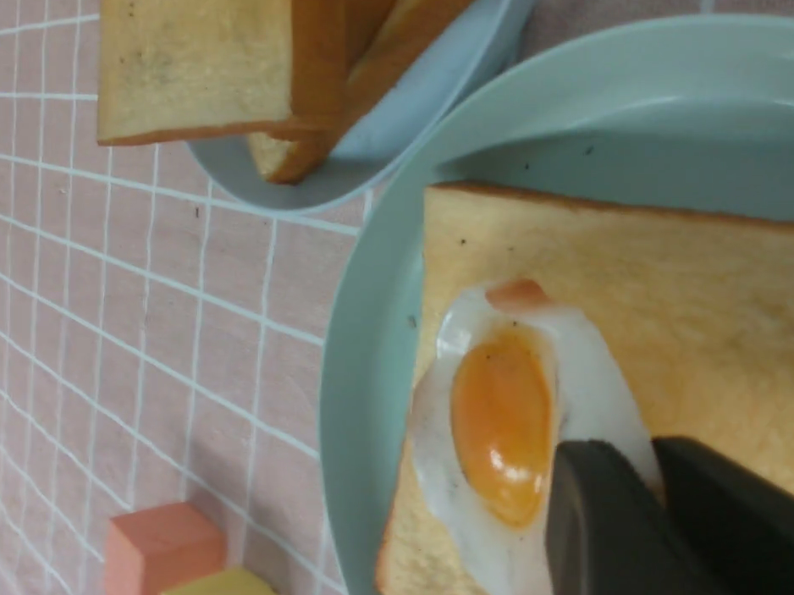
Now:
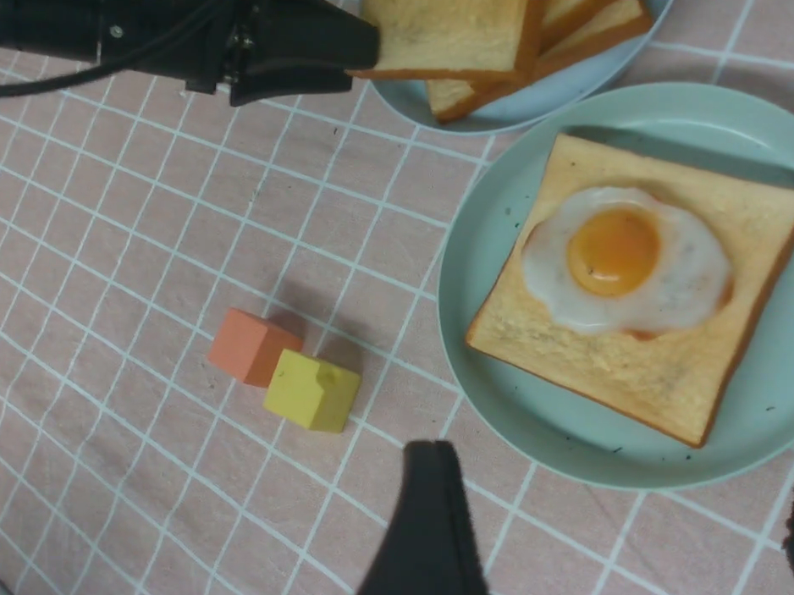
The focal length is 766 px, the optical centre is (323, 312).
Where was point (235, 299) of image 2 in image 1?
[154, 468]
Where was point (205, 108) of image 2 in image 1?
[82, 205]
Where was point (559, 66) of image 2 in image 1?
[415, 44]
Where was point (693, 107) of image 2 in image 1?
[665, 67]
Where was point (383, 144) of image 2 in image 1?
[248, 223]
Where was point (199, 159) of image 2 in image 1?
[91, 274]
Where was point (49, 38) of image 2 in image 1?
moved
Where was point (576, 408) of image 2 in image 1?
out of view
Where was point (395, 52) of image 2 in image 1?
[153, 113]
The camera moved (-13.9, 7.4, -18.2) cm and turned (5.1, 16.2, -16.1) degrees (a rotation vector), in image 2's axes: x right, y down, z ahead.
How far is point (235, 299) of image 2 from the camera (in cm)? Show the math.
In image 1: (154, 468)
Lens distortion: small
Without the rotation = (154, 468) rotated by (-5.1, -16.2, 16.1) degrees = (-154, 469)
Parallax in x = -154 - 235 = -389 px
Pixels from centre = -154 - 323 = -477 px
Depth = (focal length * move right - pixels from centre * move ahead) / parallax = (766 * (-13.9) - (-477) * (-18.2)) / (-389) = (-10647.4 - 8681.4) / (-389) = -19328.8 / (-389) = 49.7 cm
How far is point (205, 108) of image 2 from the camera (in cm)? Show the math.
In image 1: (82, 205)
Lens distortion: small
Without the rotation = (82, 205) rotated by (-5.1, -16.2, 16.1) degrees = (-142, 161)
Parallax in x = -142 - 205 = -347 px
Pixels from centre = -142 - 323 = -465 px
Depth = (focal length * move right - pixels from centre * move ahead) / parallax = (766 * (-13.9) - (-465) * (-18.2)) / (-347) = (-10647.4 - 8463) / (-347) = -19110.4 / (-347) = 55.1 cm
